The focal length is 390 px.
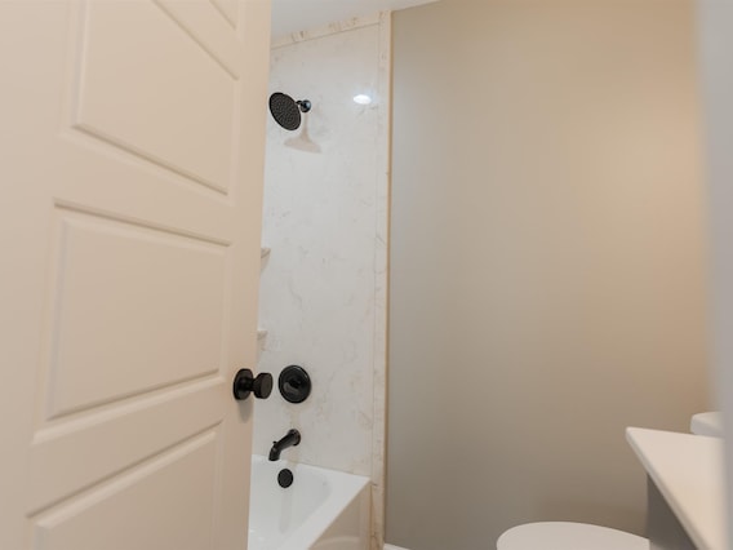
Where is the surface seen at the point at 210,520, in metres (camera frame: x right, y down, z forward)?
(-0.31, 0.49, 0.78)

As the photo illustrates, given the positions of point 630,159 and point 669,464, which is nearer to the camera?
point 669,464

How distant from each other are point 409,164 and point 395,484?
1.38 metres

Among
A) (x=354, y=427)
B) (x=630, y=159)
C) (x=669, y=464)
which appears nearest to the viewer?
(x=669, y=464)

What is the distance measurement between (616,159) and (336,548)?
174 centimetres

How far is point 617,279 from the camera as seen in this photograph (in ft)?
4.45

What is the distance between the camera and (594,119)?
1409 mm

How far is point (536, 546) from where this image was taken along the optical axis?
1.08m

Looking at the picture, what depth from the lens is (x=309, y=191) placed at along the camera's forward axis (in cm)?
189

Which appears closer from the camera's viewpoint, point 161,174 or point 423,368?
point 161,174

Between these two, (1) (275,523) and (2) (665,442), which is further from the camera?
(1) (275,523)

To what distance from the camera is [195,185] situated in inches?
29.5

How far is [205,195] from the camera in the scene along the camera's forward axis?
2.54ft

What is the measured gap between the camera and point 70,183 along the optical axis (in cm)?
52

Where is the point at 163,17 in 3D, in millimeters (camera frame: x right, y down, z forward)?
(-339, -432, 664)

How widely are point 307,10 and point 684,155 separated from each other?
5.50ft

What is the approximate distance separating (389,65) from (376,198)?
1.99 ft

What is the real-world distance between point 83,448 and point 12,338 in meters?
0.18

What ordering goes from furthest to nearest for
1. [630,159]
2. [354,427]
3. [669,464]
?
[354,427]
[630,159]
[669,464]

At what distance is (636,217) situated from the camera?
1340 millimetres

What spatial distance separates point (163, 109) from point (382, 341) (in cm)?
124

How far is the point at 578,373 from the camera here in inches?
54.5

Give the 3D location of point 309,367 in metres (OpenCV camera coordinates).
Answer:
(-0.27, 0.43, 1.83)
